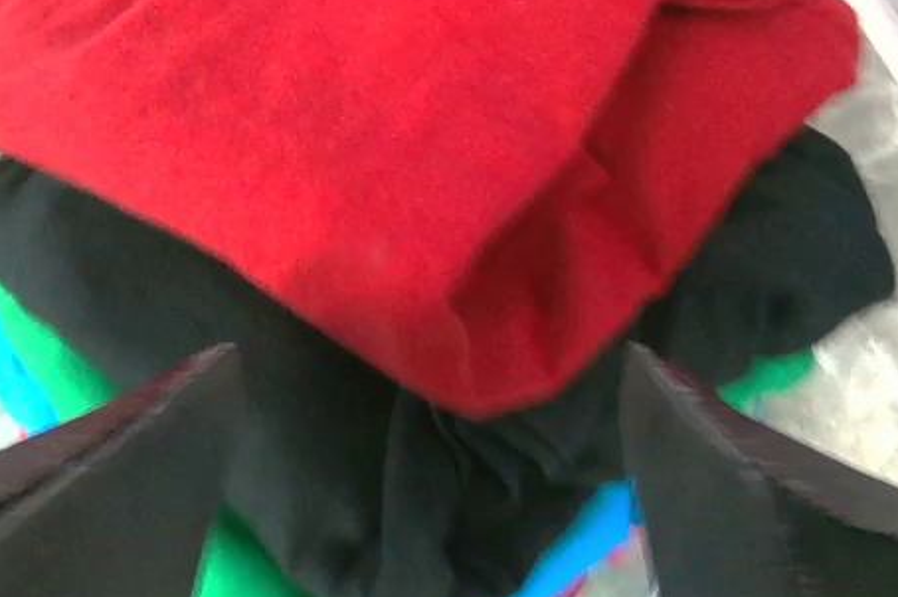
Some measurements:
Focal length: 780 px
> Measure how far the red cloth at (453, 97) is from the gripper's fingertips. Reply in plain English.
The Euclidean distance from the gripper fingertips to the red cloth at (453, 97) is 61 mm.
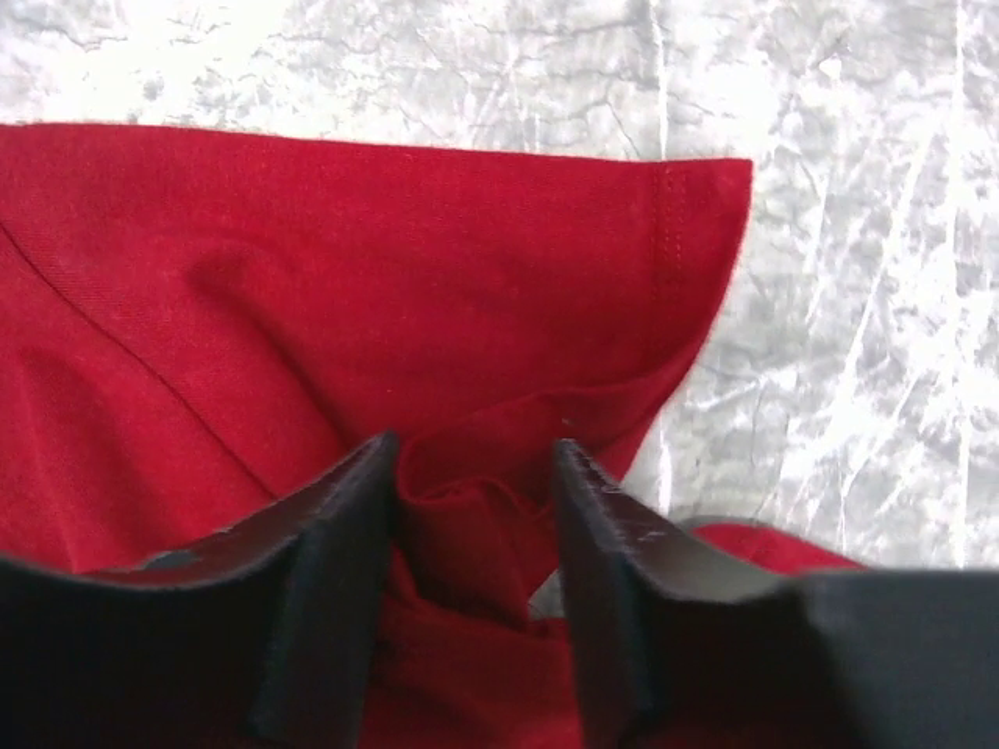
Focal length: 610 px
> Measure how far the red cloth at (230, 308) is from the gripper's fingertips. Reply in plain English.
The Euclidean distance from the gripper fingertips to the red cloth at (230, 308) is 67 mm.
